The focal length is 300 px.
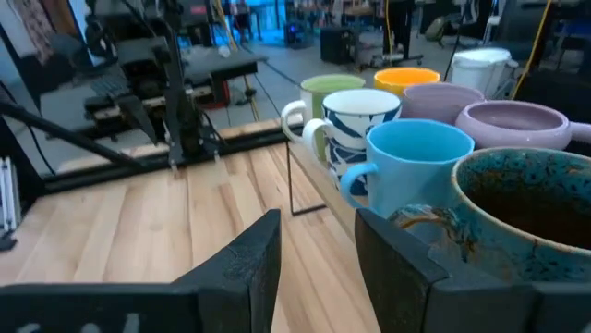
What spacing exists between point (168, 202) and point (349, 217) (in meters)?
0.444

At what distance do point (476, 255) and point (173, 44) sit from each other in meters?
0.503

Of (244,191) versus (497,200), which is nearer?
(497,200)

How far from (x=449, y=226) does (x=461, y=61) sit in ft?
8.719

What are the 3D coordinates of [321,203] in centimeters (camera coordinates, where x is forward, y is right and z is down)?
(58.5, 5.5, 6.9)

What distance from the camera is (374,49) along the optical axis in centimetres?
477.3

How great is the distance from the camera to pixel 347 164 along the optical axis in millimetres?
325

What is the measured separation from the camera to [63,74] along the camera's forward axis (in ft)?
12.140

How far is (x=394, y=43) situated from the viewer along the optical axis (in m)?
4.339

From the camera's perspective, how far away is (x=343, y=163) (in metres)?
0.326

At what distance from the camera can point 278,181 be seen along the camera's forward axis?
0.662 m

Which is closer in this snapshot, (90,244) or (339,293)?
(339,293)

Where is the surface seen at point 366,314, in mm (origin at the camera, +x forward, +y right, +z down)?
(384, 93, 186)

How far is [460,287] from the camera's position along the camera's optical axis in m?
0.055

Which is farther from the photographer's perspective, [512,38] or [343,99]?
[512,38]

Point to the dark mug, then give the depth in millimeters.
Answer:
(526, 222), 216 millimeters

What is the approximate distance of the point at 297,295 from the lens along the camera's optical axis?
41.5cm

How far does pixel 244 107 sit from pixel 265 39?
2.780 m
